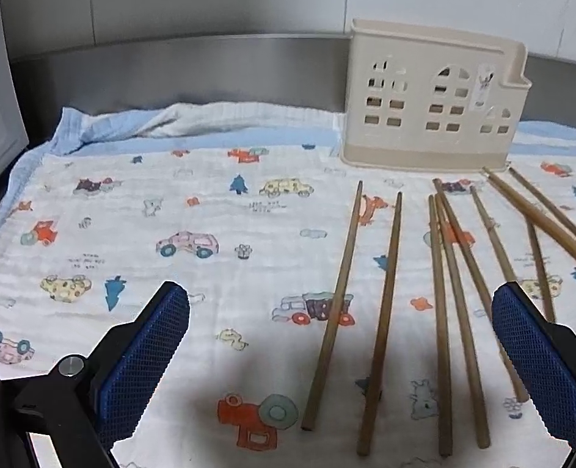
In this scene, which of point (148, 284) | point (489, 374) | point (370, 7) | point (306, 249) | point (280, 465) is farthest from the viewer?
point (370, 7)

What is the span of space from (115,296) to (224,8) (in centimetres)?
34.2

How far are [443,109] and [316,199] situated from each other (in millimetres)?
152

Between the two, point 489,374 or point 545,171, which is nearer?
point 489,374

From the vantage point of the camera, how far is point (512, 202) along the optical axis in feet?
1.077

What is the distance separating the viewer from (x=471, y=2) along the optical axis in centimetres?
37.0

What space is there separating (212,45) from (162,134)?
0.123 meters

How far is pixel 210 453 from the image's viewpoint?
17.8 centimetres

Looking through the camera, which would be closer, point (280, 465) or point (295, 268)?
point (280, 465)

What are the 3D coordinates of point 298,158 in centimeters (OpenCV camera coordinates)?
(1.1, -8.0, 39.6)

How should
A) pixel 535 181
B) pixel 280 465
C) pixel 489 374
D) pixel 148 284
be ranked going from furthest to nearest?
1. pixel 535 181
2. pixel 148 284
3. pixel 489 374
4. pixel 280 465

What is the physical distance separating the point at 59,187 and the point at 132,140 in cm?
11.6

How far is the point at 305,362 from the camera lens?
8.76 inches

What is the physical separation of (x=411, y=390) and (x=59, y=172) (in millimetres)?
413

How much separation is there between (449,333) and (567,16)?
0.495 m

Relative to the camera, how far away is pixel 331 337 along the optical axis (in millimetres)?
235

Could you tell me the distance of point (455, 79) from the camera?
0.996 feet

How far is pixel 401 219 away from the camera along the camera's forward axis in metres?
0.318

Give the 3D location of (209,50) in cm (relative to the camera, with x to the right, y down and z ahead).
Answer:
(-9.7, -20.9, 39.8)

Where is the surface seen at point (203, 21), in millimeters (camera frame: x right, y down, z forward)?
(-111, -252, 397)

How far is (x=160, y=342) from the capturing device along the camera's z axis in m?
0.098

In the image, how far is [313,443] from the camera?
0.183m

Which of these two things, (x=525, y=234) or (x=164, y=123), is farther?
(x=164, y=123)
